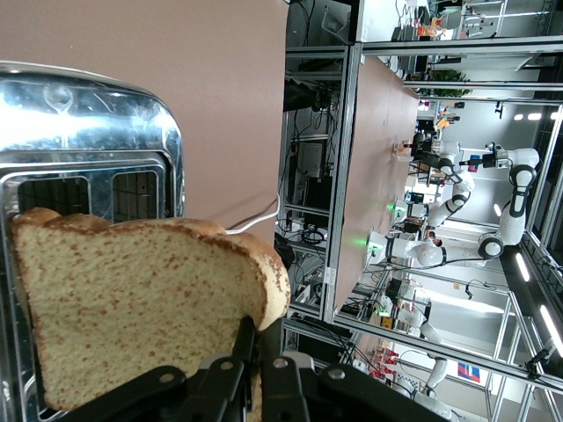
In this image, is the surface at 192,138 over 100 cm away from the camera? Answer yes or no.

no

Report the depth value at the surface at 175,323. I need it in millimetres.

Close to 161 mm.

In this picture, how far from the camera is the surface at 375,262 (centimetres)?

That's 212 cm.

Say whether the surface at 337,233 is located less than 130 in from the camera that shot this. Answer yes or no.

yes

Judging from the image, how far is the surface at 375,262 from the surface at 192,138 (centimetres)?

About 180 cm apart.

